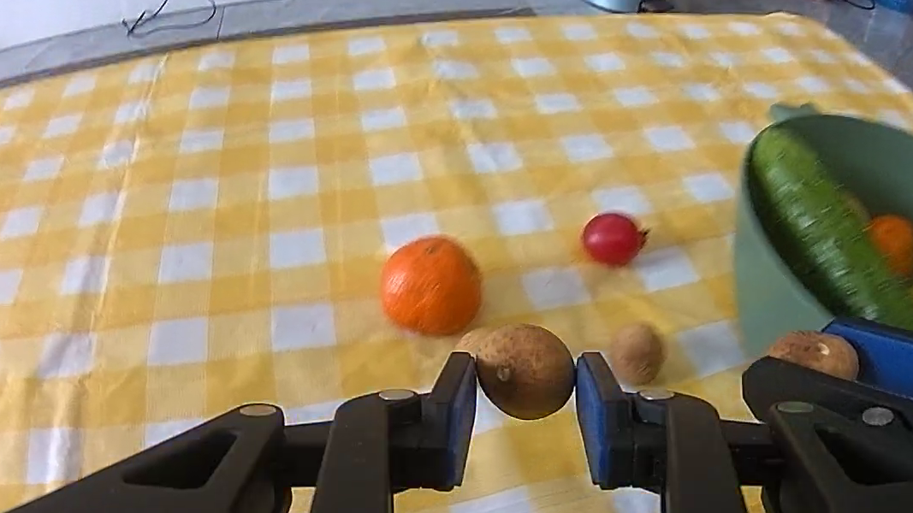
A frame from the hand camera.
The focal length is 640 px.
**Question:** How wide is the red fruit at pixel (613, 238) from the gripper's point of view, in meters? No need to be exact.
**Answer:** I'd estimate 0.03 meters.

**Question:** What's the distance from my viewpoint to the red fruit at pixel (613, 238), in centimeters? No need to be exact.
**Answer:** The camera is 33 centimeters from the red fruit at pixel (613, 238).

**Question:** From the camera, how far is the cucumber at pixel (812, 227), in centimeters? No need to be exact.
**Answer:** I'd say 26 centimeters.

